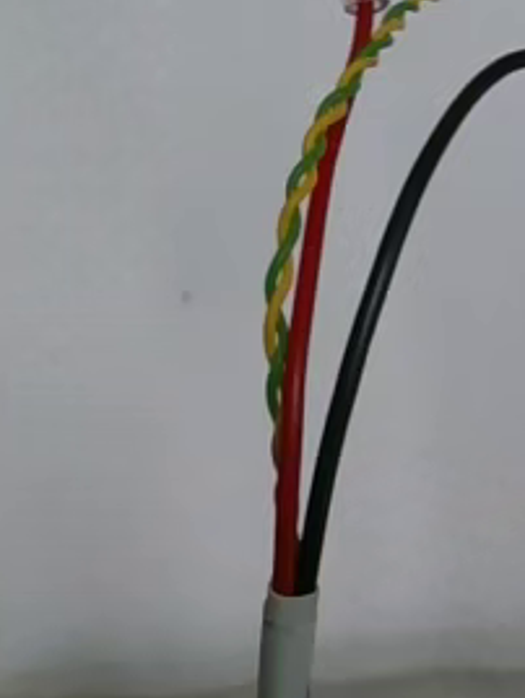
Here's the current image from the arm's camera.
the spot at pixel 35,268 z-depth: 247 millimetres
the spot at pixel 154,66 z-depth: 236 millimetres
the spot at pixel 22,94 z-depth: 237 millimetres
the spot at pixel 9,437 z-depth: 257 millimetres
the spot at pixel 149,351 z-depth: 252 millimetres
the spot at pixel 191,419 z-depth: 256 millimetres
